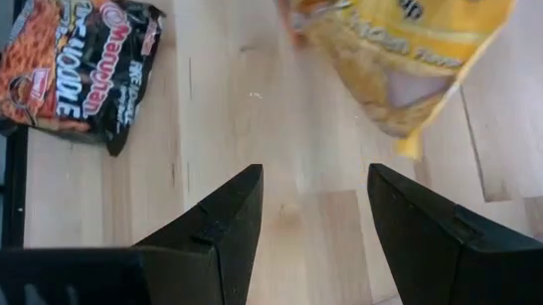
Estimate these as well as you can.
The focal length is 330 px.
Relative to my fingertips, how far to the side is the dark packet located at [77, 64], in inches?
left by 7.0 inches

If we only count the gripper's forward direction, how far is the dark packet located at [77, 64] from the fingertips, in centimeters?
~15.5 centimeters

